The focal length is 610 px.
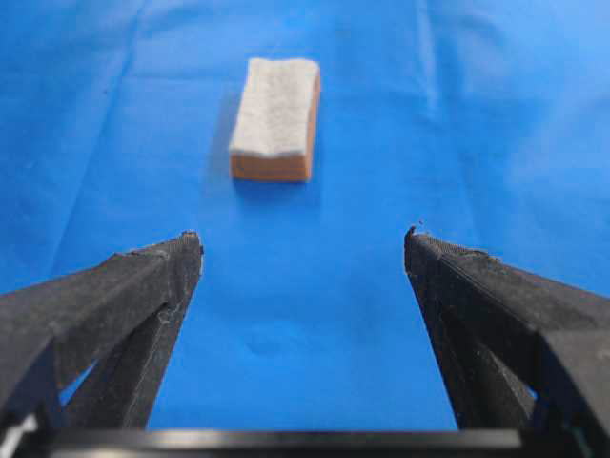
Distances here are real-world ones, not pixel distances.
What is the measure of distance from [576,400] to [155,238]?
13.65 inches

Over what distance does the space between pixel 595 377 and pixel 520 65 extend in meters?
0.474

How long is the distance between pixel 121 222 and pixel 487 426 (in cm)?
33.6

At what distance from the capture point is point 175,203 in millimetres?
425

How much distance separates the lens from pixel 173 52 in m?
0.535

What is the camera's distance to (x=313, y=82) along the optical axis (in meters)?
0.460

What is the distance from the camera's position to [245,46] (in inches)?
21.19

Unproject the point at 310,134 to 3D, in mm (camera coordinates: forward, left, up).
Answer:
(441, -11, 66)

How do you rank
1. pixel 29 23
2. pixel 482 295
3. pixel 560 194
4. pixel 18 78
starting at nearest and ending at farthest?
pixel 482 295 < pixel 560 194 < pixel 18 78 < pixel 29 23

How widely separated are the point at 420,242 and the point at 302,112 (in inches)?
11.87

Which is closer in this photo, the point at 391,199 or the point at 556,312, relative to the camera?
the point at 556,312

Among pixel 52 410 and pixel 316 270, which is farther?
pixel 316 270

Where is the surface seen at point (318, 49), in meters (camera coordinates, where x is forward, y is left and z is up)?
(0.533, -0.021, 0.154)

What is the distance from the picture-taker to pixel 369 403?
33.0cm

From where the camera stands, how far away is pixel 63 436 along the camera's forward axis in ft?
0.300

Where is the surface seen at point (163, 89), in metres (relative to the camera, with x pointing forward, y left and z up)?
(0.504, 0.109, 0.113)

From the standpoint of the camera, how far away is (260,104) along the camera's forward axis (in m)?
0.449

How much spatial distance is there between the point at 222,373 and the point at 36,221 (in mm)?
177

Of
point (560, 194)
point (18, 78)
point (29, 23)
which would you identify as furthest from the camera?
point (29, 23)

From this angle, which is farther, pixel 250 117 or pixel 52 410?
pixel 250 117

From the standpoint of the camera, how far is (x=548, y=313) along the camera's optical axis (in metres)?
0.099

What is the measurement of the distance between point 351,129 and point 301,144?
67 millimetres

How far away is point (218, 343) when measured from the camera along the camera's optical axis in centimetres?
35.6
